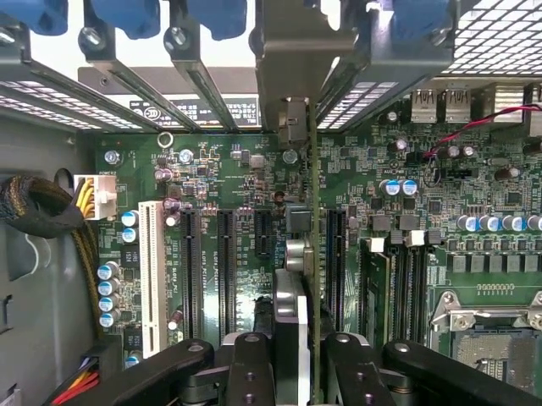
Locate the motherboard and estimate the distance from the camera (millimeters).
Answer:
(474,169), 188 millimeters

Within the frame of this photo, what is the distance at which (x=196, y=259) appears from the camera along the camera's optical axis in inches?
7.41

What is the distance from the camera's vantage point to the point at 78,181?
0.537ft

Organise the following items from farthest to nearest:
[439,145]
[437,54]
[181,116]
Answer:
1. [439,145]
2. [181,116]
3. [437,54]

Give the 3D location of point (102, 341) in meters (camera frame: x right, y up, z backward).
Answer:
(-0.095, -0.076, -0.186)

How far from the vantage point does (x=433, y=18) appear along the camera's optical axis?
69 mm

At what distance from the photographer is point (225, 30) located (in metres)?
0.073

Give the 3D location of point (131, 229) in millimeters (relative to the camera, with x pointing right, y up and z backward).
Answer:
(-76, -13, -182)

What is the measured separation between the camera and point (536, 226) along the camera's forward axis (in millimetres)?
188

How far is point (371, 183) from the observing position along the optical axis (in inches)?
7.42

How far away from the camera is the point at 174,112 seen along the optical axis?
0.143 m

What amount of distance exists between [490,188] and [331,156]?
0.307 ft

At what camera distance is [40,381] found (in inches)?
6.00

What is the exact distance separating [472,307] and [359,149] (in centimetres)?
11.4

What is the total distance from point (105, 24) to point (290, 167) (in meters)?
0.124

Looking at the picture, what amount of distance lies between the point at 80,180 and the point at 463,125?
0.203 m

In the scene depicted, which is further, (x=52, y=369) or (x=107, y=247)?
(x=107, y=247)

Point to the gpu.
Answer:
(313, 220)

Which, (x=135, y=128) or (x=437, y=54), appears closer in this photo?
(x=437, y=54)
